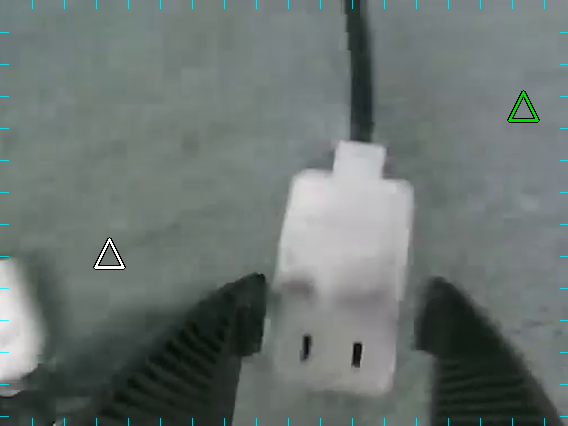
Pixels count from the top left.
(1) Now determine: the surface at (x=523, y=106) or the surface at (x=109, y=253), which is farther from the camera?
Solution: Between the surface at (x=523, y=106) and the surface at (x=109, y=253), the one lying at greater depth is the surface at (x=523, y=106).
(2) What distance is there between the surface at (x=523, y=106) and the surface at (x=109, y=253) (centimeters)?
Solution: Between the surface at (x=523, y=106) and the surface at (x=109, y=253), the distance is 28.4cm.
